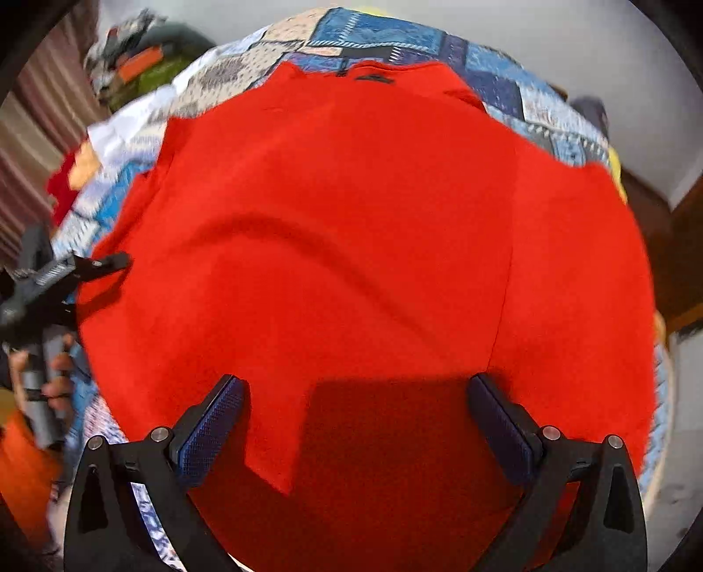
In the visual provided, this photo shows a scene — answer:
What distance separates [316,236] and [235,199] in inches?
2.45

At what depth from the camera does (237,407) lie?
10.6 centimetres

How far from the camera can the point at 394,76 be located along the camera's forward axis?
6.56 inches

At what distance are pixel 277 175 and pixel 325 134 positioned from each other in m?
0.041

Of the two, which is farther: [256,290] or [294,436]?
[256,290]

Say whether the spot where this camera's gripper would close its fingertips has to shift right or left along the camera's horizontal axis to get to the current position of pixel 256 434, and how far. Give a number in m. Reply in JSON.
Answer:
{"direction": "left", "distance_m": 0.046}

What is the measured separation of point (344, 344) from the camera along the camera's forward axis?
0.389 ft

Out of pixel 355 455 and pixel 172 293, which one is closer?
pixel 355 455

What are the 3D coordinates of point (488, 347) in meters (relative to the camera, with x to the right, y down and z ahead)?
(0.062, 0.023, 0.112)

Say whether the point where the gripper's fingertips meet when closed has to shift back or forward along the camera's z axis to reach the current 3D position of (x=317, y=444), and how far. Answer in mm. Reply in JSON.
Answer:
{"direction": "back", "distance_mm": 25}

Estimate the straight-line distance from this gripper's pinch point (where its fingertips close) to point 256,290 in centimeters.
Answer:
6.5

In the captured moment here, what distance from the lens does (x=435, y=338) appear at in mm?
115

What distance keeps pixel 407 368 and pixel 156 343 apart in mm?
147

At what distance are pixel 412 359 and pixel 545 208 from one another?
0.401 feet

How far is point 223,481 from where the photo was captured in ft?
0.319

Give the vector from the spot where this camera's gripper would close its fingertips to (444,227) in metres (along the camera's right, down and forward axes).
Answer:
(0.045, -0.072, 0.000)

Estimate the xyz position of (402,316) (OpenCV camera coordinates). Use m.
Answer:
(0.022, 0.009, 0.120)

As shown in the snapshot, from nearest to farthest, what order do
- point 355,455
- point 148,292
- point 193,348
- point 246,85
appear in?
point 355,455, point 193,348, point 148,292, point 246,85

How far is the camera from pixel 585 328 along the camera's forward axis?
0.101m

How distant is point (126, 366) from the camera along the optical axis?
130mm

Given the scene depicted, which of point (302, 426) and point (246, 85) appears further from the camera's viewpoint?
point (246, 85)

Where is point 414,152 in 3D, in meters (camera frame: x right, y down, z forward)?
(0.036, -0.085, 0.141)

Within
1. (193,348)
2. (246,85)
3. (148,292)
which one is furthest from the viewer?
(246,85)

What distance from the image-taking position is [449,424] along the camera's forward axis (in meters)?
0.102

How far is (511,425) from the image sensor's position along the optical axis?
75 millimetres

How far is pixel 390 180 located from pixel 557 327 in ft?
0.387

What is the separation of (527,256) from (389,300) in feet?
0.261
